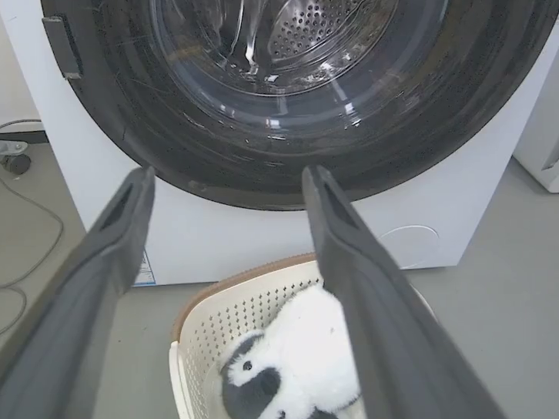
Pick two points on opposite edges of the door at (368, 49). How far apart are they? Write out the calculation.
Actual span ≈ 49.2 cm
Edge pixels: (51, 49), (547, 49)
Span in the image = 547 - 51 = 496 px
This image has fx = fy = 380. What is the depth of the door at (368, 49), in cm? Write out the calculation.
Depth = focal length · actual span / span in the image = 380 · 49.2 / 496 = 37.7 cm
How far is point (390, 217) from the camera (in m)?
0.566
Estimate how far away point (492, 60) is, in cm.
38.5
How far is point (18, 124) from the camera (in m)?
1.070
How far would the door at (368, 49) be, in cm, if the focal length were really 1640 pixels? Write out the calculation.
Depth = focal length · actual span / span in the image = 1640 · 49.2 / 496 = 162.7 cm
